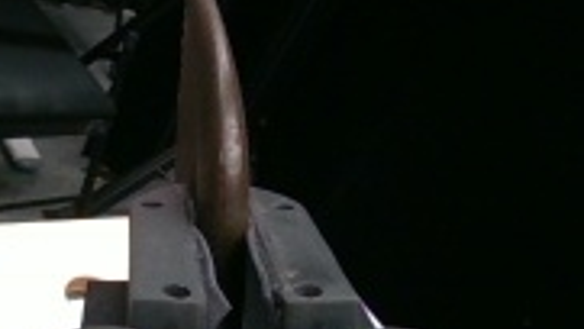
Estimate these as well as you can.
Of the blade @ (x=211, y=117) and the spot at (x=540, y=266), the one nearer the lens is the blade @ (x=211, y=117).
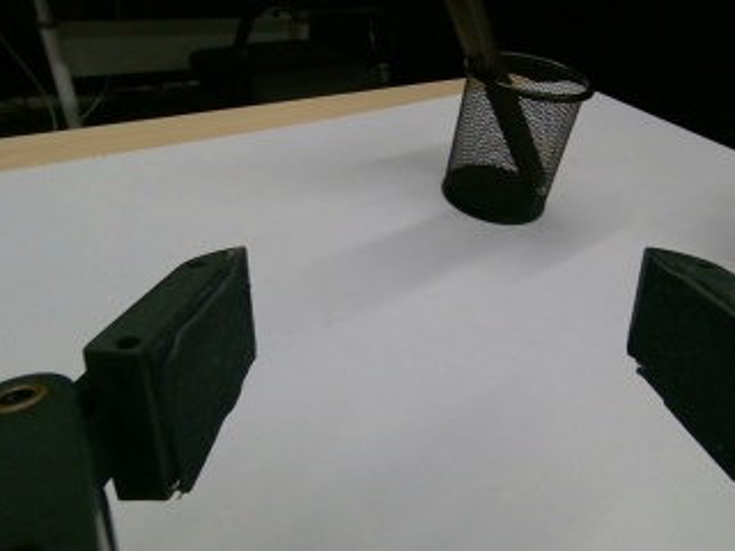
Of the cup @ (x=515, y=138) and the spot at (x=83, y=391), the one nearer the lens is the spot at (x=83, y=391).
